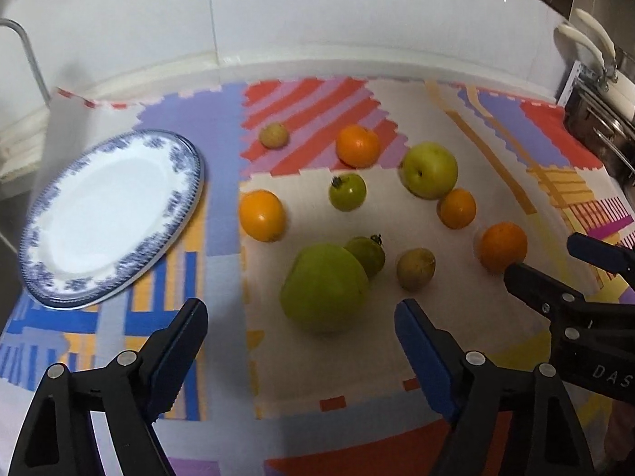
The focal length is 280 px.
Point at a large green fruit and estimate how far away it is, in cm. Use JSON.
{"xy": [325, 287], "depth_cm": 13.6}
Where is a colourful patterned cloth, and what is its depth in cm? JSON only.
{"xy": [395, 373], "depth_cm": 14.6}
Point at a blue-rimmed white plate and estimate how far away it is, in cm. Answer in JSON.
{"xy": [178, 155], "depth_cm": 25.1}
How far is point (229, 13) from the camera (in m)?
0.277
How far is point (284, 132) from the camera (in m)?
0.261
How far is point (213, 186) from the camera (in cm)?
24.0
